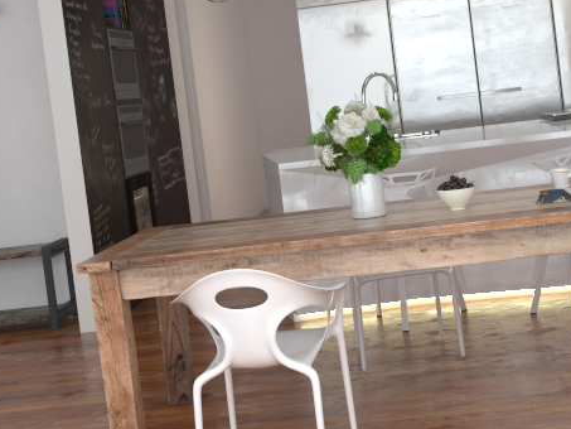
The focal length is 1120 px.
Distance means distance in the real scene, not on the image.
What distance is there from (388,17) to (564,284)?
2.67 meters

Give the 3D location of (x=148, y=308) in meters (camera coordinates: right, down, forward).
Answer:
(-0.86, 0.59, 7.18)

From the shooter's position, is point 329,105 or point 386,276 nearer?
point 386,276

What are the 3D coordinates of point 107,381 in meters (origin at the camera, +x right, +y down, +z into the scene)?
(-0.61, 0.58, 3.97)

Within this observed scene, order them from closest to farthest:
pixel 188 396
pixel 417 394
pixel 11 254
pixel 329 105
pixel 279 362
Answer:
pixel 279 362, pixel 417 394, pixel 188 396, pixel 11 254, pixel 329 105

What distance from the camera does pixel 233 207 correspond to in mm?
10824

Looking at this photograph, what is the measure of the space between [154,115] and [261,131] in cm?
441

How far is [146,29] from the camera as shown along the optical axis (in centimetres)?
824

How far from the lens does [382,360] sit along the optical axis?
505 cm

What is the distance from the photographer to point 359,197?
13.6ft

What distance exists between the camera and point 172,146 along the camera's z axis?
28.3 ft

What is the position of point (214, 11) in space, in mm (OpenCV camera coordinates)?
(-692, -1982, 10885)

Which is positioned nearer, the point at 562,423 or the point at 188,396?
the point at 562,423

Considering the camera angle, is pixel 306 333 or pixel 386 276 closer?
pixel 306 333

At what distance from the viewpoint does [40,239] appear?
23.6 feet

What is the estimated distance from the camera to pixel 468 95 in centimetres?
762

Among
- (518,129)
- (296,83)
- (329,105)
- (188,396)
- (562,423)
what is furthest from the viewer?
(296,83)

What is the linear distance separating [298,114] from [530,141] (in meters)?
6.83

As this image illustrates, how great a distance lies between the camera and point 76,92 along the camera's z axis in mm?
6527

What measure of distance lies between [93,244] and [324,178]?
4.90 feet

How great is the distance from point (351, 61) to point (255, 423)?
392cm

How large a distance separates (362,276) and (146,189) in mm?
3236

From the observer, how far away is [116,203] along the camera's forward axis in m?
7.10
